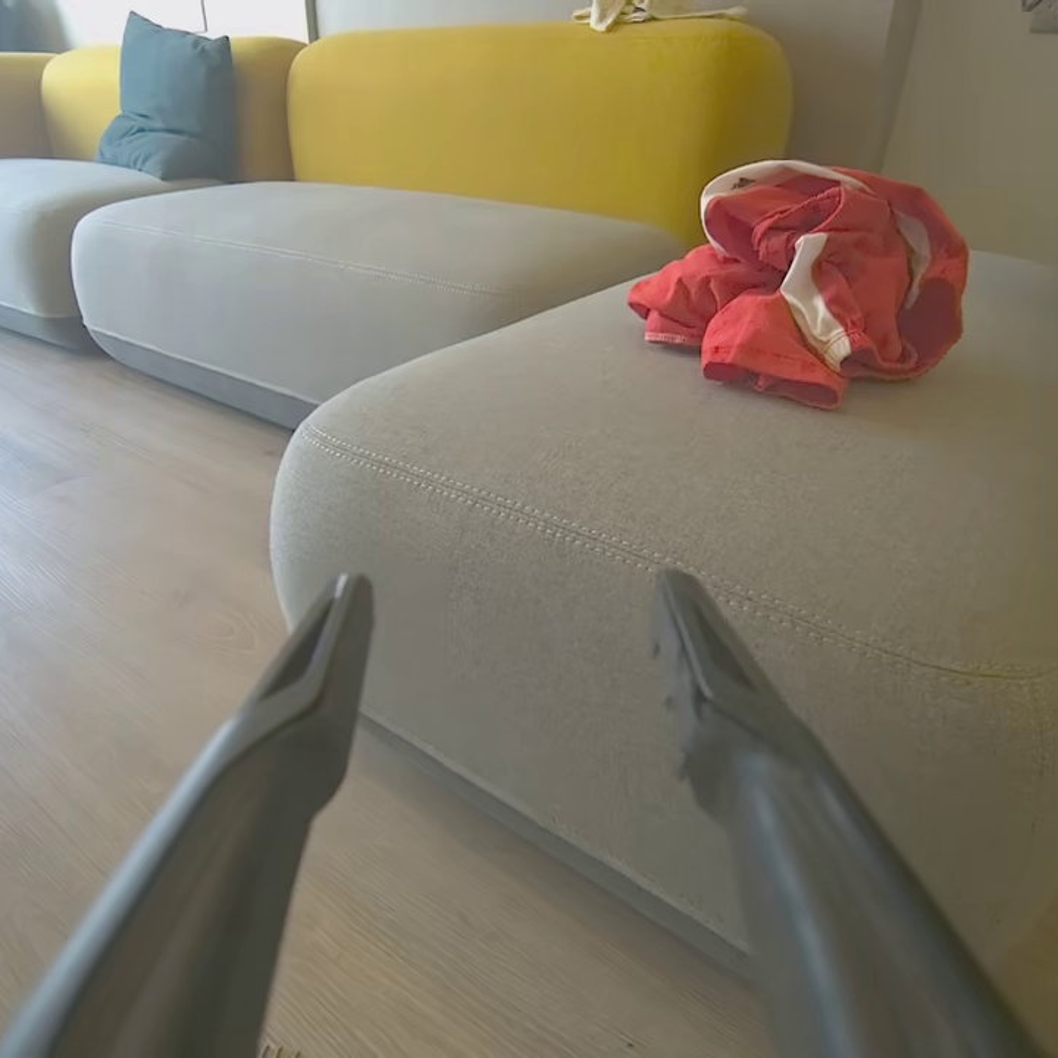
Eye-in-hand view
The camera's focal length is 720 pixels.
Which object has less sideways clearance from the picture's right border, the clothing at pixel <814, 296> or the yellow backrest at pixel <560, 115>? -> the clothing
Taking x as the pixel column, increasing rightward, which object would argmin over x return: the clothing at pixel <814, 296> or the yellow backrest at pixel <560, 115>? -> the yellow backrest
